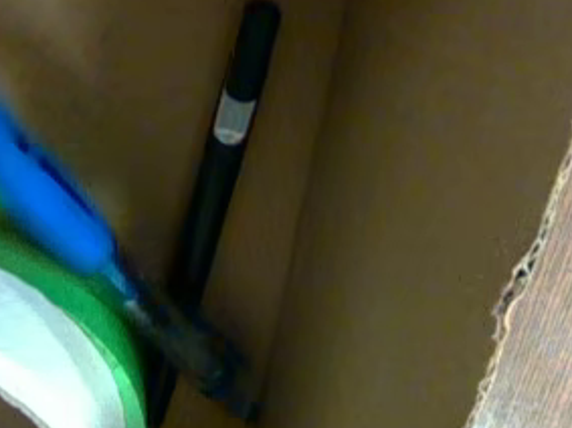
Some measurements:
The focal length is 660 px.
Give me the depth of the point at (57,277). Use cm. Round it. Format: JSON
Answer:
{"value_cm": 13}
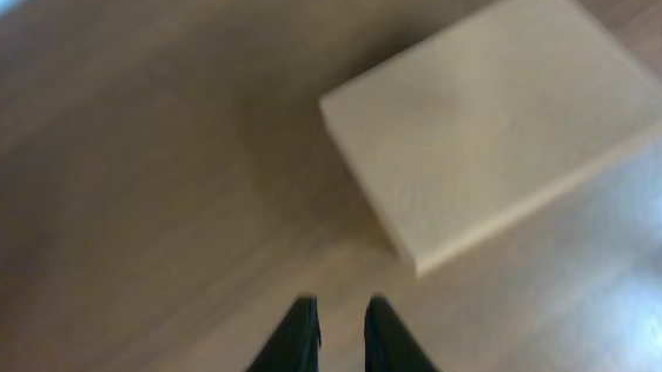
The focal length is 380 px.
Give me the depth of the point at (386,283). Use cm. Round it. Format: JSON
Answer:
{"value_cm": 35}
